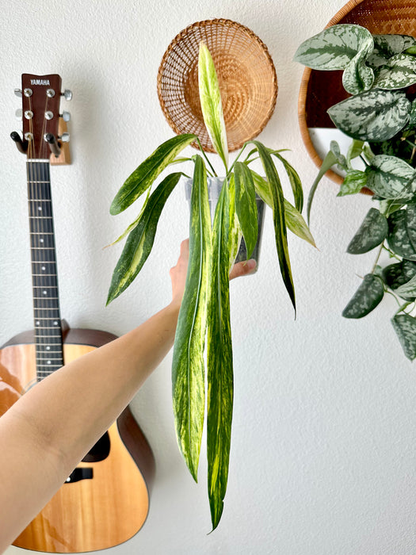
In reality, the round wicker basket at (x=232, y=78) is 0.25 m wide.
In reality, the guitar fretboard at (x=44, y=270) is 0.05 m wide.
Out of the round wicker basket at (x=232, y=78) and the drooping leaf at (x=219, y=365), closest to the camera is the drooping leaf.
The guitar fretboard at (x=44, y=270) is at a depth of 1.43 m.
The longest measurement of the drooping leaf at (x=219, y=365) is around 0.43 m.
